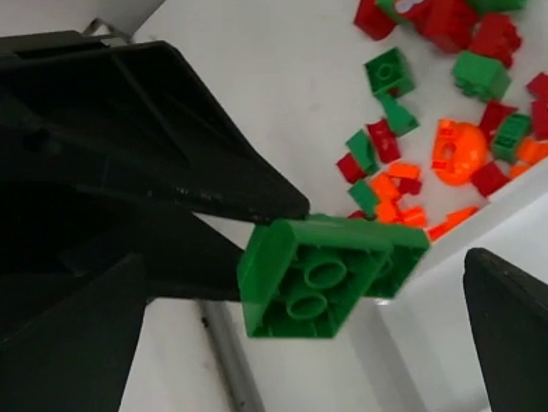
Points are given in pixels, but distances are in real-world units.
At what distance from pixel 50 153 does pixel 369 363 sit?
28.7 centimetres

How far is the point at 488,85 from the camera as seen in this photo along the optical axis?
1.189 feet

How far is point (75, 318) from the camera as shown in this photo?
4.39 inches

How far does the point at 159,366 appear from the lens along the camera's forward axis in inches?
20.87

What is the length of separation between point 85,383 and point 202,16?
567 millimetres

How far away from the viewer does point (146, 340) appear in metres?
0.549

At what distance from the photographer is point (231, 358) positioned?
0.486m

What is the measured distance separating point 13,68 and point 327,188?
325 millimetres

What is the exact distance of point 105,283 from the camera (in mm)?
126

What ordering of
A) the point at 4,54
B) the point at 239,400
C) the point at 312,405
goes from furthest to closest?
the point at 239,400 > the point at 312,405 > the point at 4,54

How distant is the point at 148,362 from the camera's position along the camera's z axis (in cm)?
54.1

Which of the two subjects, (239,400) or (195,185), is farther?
(239,400)

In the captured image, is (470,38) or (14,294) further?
(470,38)

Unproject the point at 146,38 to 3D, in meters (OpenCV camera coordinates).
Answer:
(-0.155, -0.206, 0.683)

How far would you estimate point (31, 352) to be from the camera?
0.096 metres

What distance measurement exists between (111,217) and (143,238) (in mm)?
15

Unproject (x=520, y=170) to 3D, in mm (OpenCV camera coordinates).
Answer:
(167, -24, 358)

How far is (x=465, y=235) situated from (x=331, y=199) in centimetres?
12.9

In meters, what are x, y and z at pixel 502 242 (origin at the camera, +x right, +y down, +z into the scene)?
(0.153, 0.025, 0.356)

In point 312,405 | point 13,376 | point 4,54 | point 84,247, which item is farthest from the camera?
point 312,405

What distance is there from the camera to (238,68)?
566 millimetres

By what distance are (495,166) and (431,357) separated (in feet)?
0.449

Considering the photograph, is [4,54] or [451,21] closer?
[4,54]
